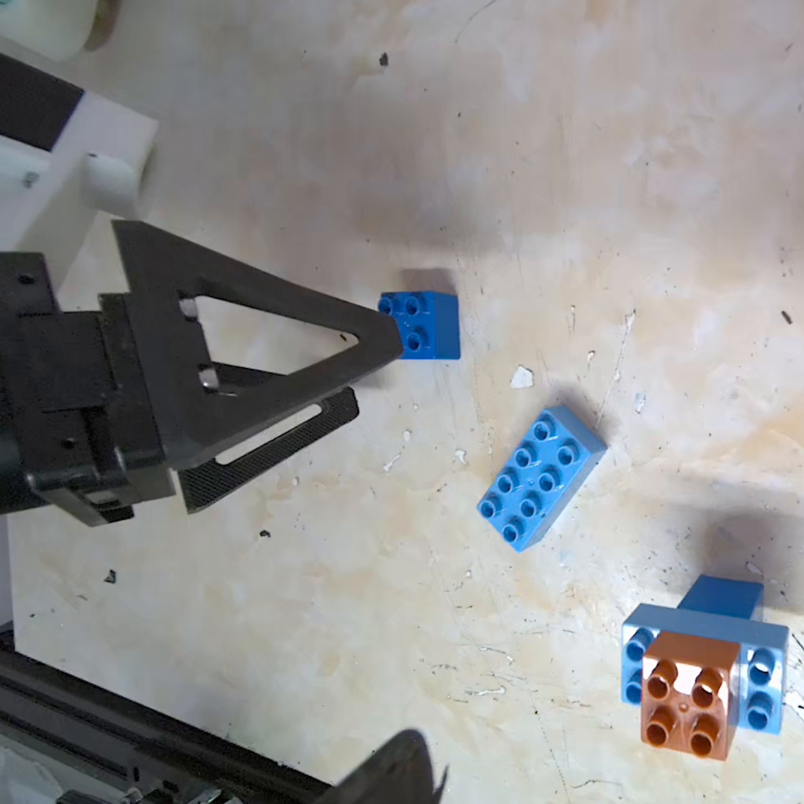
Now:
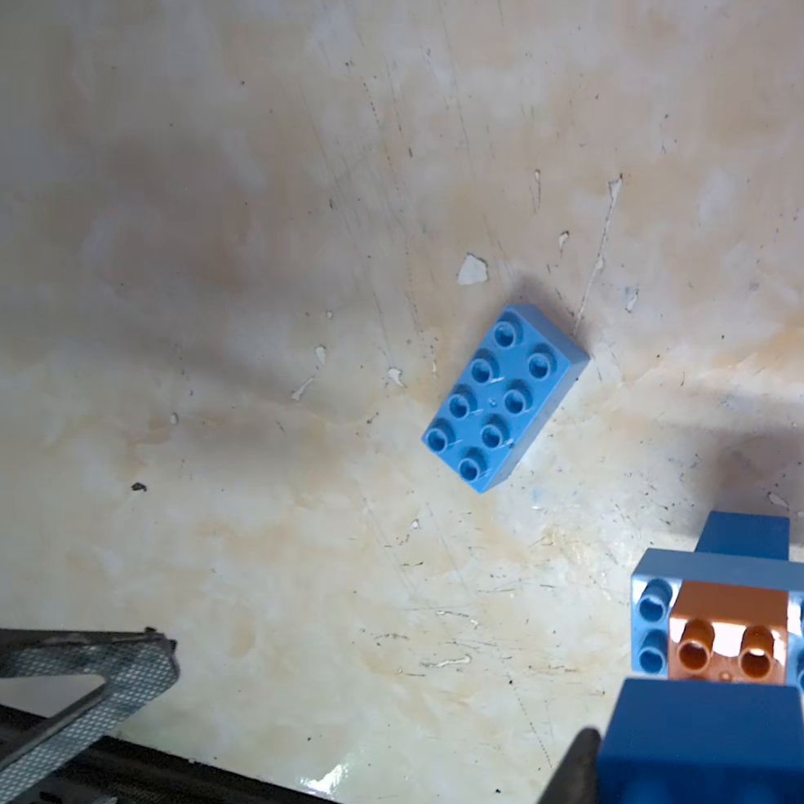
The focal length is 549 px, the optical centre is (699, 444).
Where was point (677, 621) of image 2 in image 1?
[650, 661]
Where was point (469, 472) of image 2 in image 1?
[510, 535]
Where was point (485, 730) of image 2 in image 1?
[513, 753]
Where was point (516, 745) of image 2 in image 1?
[537, 769]
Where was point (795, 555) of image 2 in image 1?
[765, 615]
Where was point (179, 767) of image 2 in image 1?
[270, 769]
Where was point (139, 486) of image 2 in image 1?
[264, 533]
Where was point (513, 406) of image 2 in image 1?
[546, 485]
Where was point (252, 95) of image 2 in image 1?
[374, 249]
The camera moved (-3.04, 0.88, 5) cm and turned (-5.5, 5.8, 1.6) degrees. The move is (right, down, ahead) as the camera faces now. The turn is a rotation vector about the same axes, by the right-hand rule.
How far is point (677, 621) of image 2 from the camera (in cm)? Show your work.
Match in image 1: (650, 661)
Lens distortion: small, but non-square pixels can throw off triangulation
Depth by eye ≈ 14.6 cm
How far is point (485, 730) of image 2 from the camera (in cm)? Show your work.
Match in image 1: (513, 753)
Lens distortion: small, but non-square pixels can throw off triangulation
Depth by eye ≈ 26.1 cm
